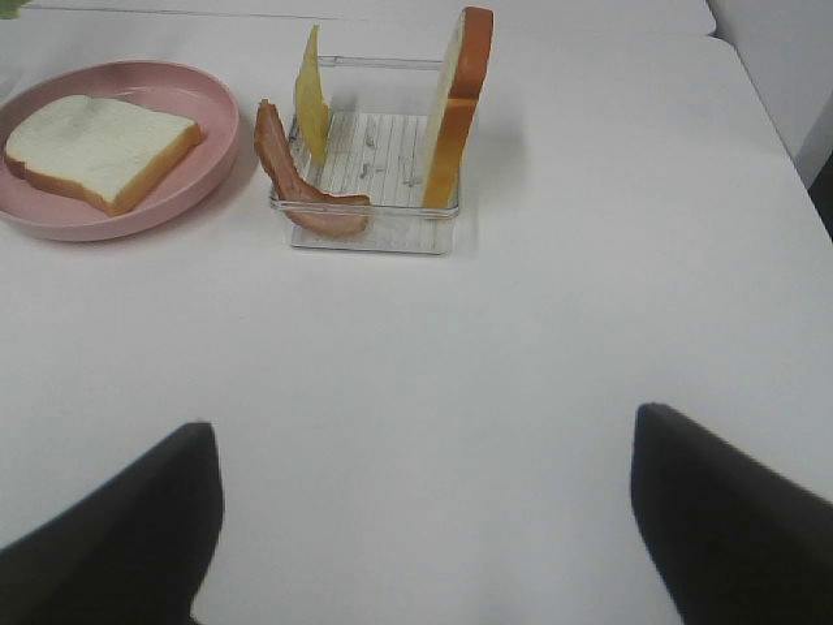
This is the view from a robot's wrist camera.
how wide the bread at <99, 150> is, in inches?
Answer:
Somewhere near 5.1 inches.
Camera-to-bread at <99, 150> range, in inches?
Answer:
20.1 inches from the camera.
